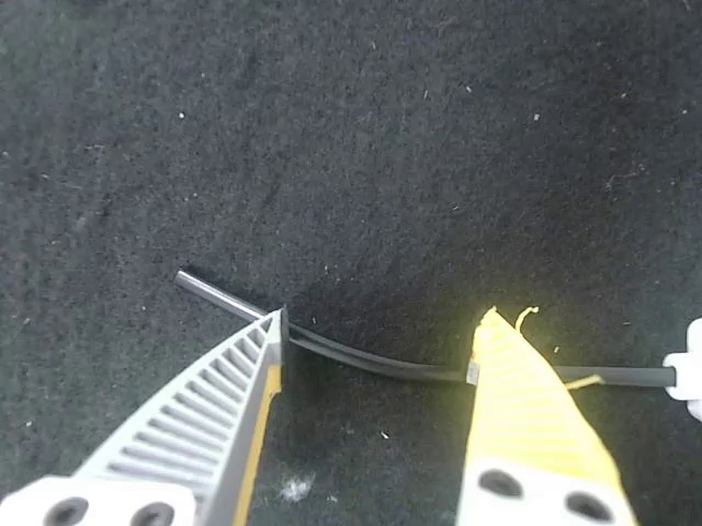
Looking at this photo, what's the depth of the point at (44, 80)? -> It's about 12.8 cm away.
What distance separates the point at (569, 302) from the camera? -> Its depth is about 13.4 cm.
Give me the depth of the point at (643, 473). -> Somewhere near 13.5 cm.
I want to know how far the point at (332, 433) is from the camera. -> Looks like 13.2 cm.
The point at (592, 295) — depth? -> It's 13.4 cm away.
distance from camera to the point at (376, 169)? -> Maybe 13.1 cm.
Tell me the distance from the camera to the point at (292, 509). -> Somewhere near 13.2 cm.
